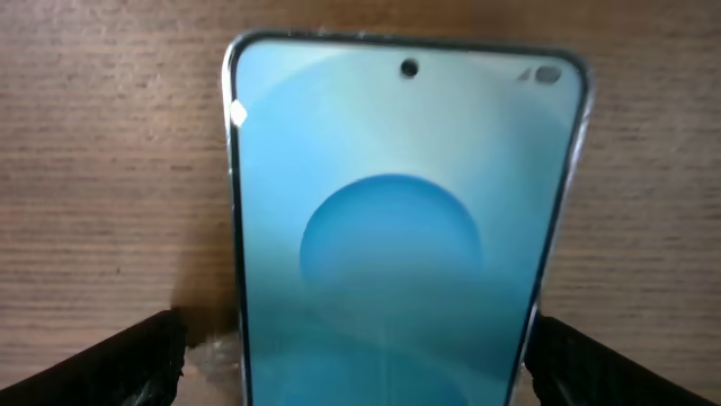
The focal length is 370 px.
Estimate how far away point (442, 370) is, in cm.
9.1
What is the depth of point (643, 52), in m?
0.077
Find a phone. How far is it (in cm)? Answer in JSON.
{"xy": [403, 139], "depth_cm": 7.3}
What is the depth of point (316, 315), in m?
0.086
